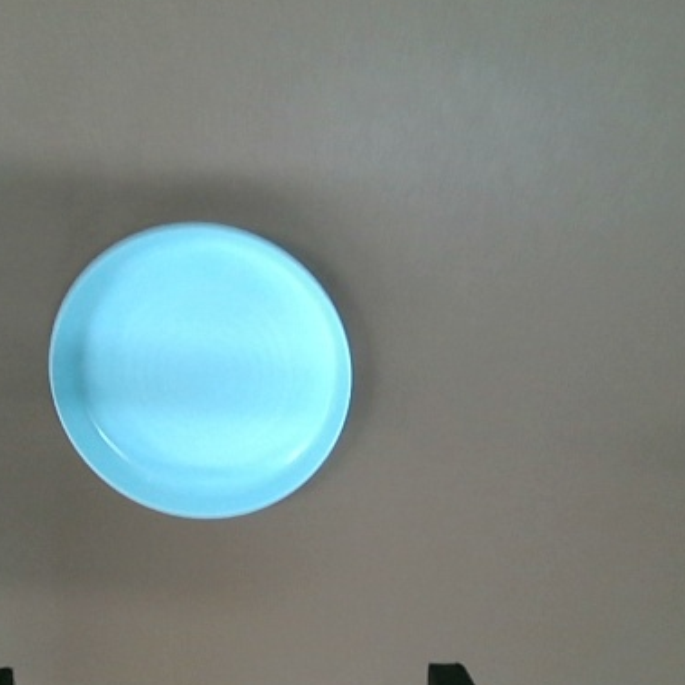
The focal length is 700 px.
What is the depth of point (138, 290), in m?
0.421
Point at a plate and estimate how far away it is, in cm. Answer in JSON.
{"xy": [201, 365], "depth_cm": 43.6}
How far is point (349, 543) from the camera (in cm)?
47.5
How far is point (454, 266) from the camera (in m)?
0.408
